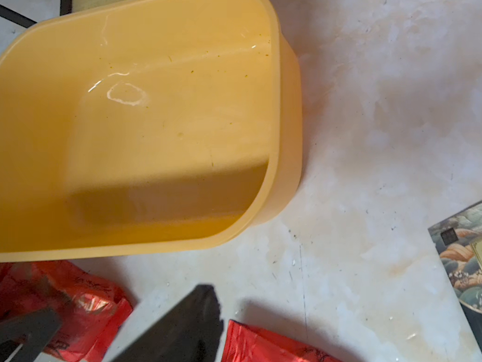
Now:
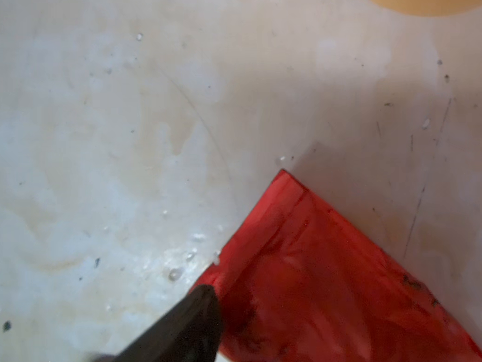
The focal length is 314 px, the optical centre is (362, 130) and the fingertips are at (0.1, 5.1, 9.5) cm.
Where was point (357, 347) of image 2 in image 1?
out of view
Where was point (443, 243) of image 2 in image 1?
[323, 321]
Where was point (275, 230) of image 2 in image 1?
[234, 351]
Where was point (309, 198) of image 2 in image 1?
[245, 328]
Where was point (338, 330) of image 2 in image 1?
out of view
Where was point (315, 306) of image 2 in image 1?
out of view
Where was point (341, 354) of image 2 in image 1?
out of view
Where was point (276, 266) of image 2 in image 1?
out of view
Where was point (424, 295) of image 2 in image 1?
[314, 354]
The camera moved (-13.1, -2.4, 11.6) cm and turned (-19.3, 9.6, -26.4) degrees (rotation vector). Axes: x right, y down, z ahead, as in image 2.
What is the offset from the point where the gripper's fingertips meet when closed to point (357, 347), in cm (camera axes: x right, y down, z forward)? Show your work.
Match in image 1: out of view, so can't triangulate
Depth by eye ≈ 10.0 cm
Right of the camera ≈ -0.1 cm
Down from the camera ≈ 6.5 cm
From the fingertips = (right, down, depth) − fingertips = (-0.1, 6.5, 10.0) − (0.1, 5.1, 9.5) = (-0.2, 1.4, 0.5) cm
If I closed now, would that point be between the fingertips? maybe
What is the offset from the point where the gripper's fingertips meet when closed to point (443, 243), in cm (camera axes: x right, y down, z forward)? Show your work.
Match in image 1: (323, 321)
Lens distortion: small
With the camera's turn undone = (323, 321) rotated by (19.3, -9.6, 26.4) degrees = (224, 161)
Disparity in x = 224 − 443 = -219 px
Pixels from centre = 224 − 362 = -138 px
Depth = (focal length × move right − pixels from centre × move ahead) ÷ disparity = (314 × (-13.1) − (-138) × 11.6) ÷ (-219) = (-4113.4 − (-1600.8)) ÷ (-219) = -2512.6 ÷ (-219) = 11.5 cm
Right of the camera ≈ 3.0 cm
Down from the camera ≈ 3.9 cm
From the fingertips = (right, down, depth) − fingertips = (3.0, 3.9, 11.5) − (0.1, 5.1, 9.5) = (2.9, -1.2, 2.0) cm
If I closed now, would that point be between the fingertips? no
